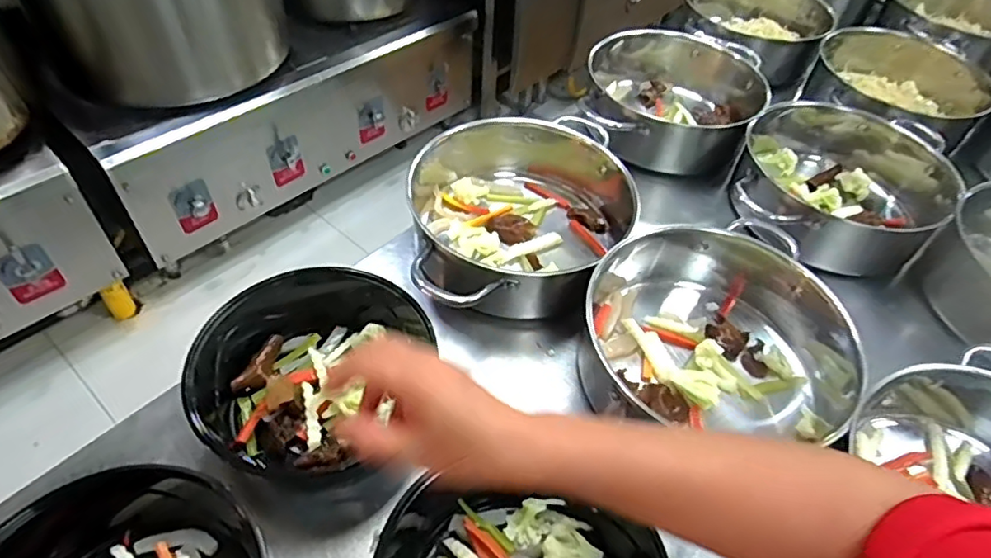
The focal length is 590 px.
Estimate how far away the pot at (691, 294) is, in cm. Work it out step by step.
Endpoints: (577, 347), (862, 345)
Real size ≈ 34.9 cm
Apparent size = sqrt((862 - 577)^2 + (347 - 345)^2) = 285 px
Depth = focal length * real size / apparent size = 590 * 34.9 / 285 = 72.2 cm
